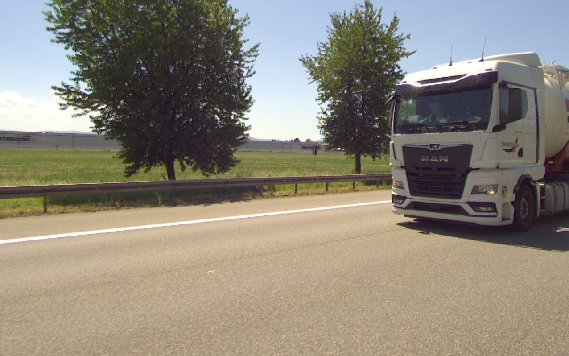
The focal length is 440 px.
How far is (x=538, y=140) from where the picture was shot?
1114 cm

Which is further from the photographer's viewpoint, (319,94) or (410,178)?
(319,94)

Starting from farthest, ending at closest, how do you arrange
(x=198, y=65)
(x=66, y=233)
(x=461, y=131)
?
(x=198, y=65) > (x=461, y=131) > (x=66, y=233)

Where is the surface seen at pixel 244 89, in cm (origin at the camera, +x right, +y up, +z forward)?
(-199, 419, 2162)

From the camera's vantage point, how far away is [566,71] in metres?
11.3

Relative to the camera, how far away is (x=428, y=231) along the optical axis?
920cm

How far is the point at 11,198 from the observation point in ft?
43.2

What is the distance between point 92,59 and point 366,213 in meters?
12.2

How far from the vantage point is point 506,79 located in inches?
355

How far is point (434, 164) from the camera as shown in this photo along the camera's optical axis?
33.2ft

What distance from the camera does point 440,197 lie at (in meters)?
9.75

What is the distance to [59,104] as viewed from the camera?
17046 millimetres

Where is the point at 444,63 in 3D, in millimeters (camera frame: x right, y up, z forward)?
(3729, 2591, 10550)

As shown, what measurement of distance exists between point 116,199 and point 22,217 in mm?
3025

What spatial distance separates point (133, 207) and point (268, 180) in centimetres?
601

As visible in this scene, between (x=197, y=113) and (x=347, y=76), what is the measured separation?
42.3 ft

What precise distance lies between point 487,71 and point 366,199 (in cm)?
712

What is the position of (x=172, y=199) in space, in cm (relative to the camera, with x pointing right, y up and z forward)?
(-373, -69, 1451)

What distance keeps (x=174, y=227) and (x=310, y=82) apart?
24.7 meters

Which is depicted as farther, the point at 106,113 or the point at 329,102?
the point at 329,102

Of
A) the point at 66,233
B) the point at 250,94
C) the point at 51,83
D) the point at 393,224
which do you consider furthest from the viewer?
the point at 250,94

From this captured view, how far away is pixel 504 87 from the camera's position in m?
8.93

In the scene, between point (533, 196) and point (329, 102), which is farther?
point (329, 102)
